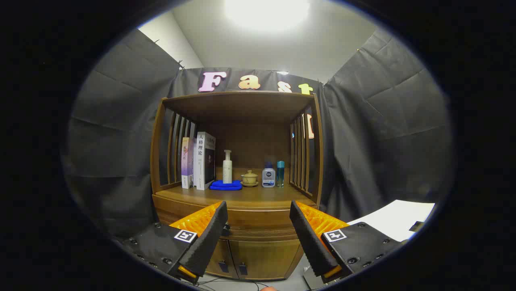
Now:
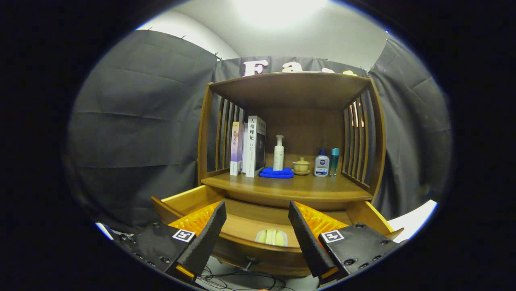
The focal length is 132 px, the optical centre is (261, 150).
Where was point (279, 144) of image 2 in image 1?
[227, 158]
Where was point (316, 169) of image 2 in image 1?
[263, 180]
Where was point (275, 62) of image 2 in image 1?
[234, 73]
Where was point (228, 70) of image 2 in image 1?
[187, 80]
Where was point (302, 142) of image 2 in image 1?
[250, 155]
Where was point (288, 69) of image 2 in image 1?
[244, 82]
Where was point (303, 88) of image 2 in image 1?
[250, 105]
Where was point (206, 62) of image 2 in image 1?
[168, 70]
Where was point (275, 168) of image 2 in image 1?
[224, 181]
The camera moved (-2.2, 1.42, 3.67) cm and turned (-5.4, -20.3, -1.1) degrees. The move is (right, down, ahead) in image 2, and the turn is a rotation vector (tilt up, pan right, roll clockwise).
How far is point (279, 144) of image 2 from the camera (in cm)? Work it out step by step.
Same point in image 1: (227, 158)
Lens distortion: small
Without the rotation = (227, 158) rotated by (5.4, 20.3, 1.1) degrees = (275, 145)
Parallax in x = 275 - 279 = -4 px, too small to triangulate
Depth ~ 58.4 cm
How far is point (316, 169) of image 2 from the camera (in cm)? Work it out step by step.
Same point in image 1: (263, 180)
Lens distortion: small
Without the rotation = (263, 180) rotated by (5.4, 20.3, 1.1) degrees = (311, 169)
Parallax in x = 311 - 316 = -5 px, too small to triangulate
Depth ~ 53.1 cm
